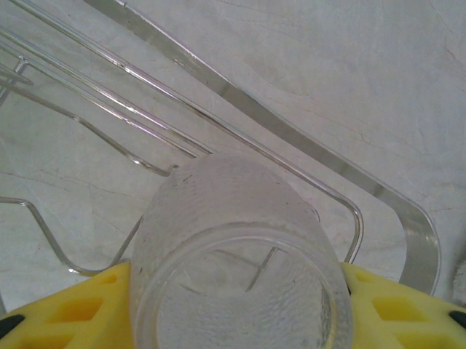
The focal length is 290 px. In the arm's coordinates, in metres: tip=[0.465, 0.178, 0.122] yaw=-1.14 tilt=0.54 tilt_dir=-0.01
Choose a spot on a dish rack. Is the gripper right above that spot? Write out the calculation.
Dish rack: pixel (423, 249)
Spot straight below the gripper: (234, 283)
Error right in the picture ≈ 0.186 m
Error up in the picture ≈ -0.023 m (measured in the arm's xy plane; from this camera angle, the point appears above the landing spot)
Picture right, in the arm's axes = (cos(yaw), sin(yaw)) = (cos(-1.14), sin(-1.14)) = (0.418, -0.909)
Picture up, in the arm's axes = (-sin(yaw), cos(yaw)) = (0.909, 0.418)
Move = error right * picture right + error up * picture up = 0.186 * (0.418, -0.909) + (-0.023) * (0.909, 0.418) = (0.057, -0.179) m
Target = tip + move = (0.465, 0.178) + (0.057, -0.179) = (0.522, -0.001) m
Length of the move = sqrt(0.057^2 + (-0.179)^2) = 0.188 m
Lined up (within 0.02 m)? 0.188 >= 0.02, so no
